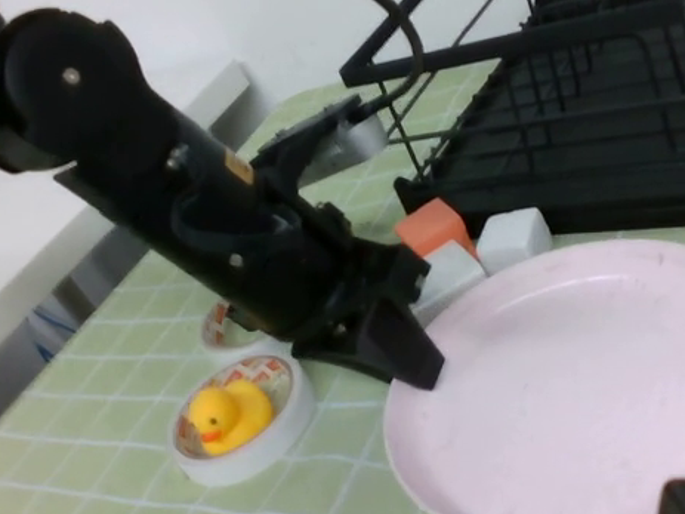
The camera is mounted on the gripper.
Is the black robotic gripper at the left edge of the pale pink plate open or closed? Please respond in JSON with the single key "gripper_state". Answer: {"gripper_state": "closed"}
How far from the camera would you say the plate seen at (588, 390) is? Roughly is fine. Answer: I'd estimate 43 cm.
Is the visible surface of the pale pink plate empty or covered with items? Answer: It is empty.
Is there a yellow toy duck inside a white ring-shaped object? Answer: Yes, there is.
